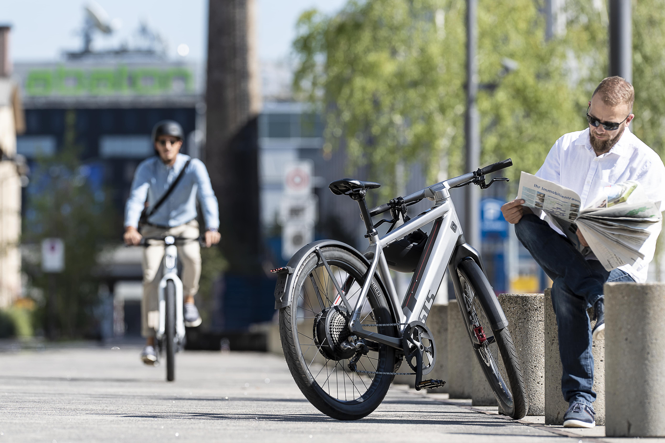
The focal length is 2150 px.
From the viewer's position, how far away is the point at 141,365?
86.6ft

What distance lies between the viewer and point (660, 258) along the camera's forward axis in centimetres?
4384

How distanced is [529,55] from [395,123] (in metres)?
3.82

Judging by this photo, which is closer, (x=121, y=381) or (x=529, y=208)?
(x=529, y=208)

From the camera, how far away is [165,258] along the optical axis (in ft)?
56.5

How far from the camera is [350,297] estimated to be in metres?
10.0

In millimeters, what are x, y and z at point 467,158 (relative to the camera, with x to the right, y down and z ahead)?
(2014, -934, 32094)

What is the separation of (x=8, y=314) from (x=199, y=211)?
283 inches

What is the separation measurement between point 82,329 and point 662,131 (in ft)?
106

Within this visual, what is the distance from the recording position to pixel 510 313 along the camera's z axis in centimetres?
1164

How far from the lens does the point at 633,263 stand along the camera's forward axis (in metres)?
9.51

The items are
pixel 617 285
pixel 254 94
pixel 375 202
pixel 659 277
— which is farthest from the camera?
pixel 254 94

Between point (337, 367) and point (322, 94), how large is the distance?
40628mm

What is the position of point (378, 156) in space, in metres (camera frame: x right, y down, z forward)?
(1.03, -1.46, 48.00)

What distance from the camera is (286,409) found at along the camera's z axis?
12023 mm

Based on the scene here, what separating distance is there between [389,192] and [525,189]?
125 ft

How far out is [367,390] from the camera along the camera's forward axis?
34.1 ft

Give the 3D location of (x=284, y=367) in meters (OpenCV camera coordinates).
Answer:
(-0.60, 1.82, 26.97)

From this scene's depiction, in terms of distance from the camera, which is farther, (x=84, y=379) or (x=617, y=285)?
(x=84, y=379)

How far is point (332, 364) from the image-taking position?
11086 millimetres

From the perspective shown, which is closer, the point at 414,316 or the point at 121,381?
the point at 414,316

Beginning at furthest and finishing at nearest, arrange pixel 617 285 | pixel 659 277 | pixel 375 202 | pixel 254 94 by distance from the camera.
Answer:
1. pixel 254 94
2. pixel 375 202
3. pixel 659 277
4. pixel 617 285

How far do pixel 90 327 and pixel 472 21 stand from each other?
147 ft
